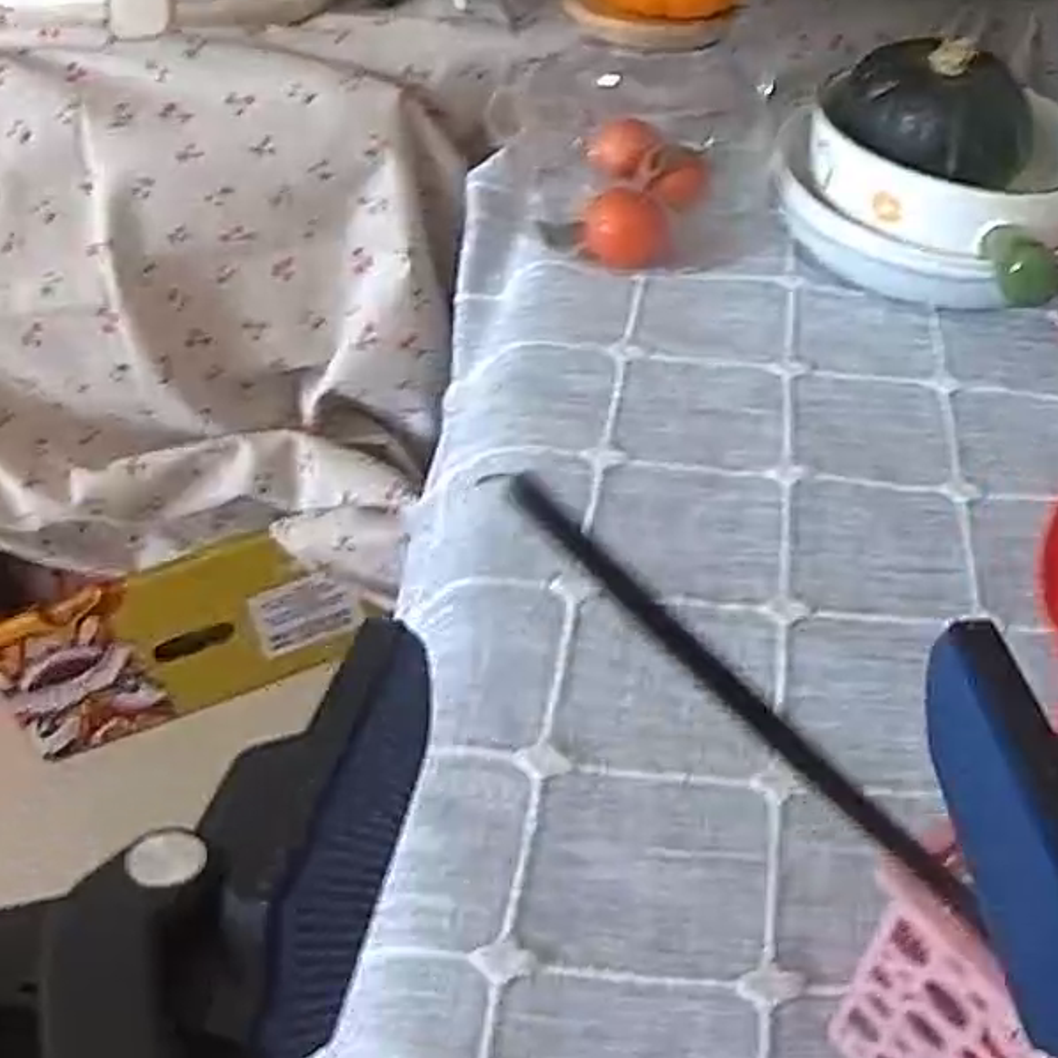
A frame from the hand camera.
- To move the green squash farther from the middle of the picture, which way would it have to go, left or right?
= right
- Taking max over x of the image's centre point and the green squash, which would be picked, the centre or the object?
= the object
